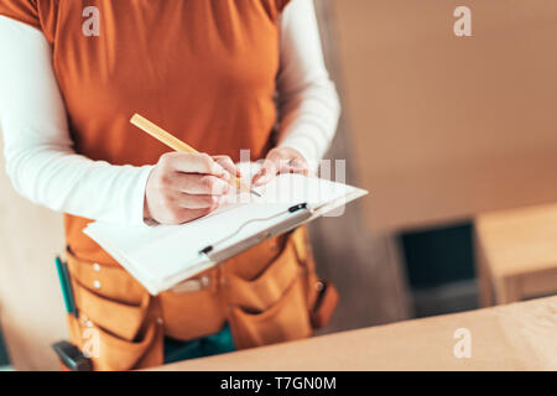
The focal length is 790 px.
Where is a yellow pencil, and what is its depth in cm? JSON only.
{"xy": [172, 141], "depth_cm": 92.2}
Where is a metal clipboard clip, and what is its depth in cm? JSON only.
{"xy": [260, 235], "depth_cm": 91.5}
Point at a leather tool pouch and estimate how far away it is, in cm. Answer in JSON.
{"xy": [279, 297], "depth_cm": 106.7}
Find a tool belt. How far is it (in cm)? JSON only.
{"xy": [201, 305], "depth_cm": 103.1}
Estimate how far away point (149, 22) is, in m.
0.91
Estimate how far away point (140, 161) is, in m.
0.94
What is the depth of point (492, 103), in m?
0.99
